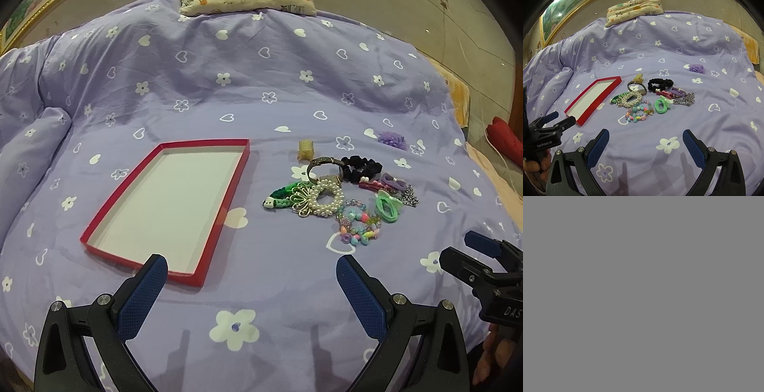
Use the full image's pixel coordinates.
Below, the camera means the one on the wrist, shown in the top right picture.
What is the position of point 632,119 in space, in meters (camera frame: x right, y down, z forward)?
(-0.034, 0.040, 0.235)

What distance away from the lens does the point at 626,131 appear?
0.207 meters

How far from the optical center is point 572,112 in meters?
0.355

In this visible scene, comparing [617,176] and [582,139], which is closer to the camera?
[617,176]

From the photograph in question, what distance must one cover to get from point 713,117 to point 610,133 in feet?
0.798

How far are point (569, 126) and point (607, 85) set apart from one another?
14.11 inches

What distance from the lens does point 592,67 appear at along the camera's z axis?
58.7 cm

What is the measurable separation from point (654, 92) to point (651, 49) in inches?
14.26

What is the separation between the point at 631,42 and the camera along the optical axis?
20.55 inches

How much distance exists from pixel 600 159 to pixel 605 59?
63.1 cm

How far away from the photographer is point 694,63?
0.400m

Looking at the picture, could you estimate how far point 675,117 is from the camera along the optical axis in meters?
0.212

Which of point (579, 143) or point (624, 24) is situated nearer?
point (579, 143)

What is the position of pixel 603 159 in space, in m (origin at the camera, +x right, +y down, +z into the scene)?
(-0.087, 0.115, 0.152)

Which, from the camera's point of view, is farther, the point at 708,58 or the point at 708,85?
the point at 708,58

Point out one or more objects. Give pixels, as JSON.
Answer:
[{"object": "bead bracelet", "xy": [638, 113]}]

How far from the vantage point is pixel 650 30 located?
0.463 metres

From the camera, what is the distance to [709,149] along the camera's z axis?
6.3 cm
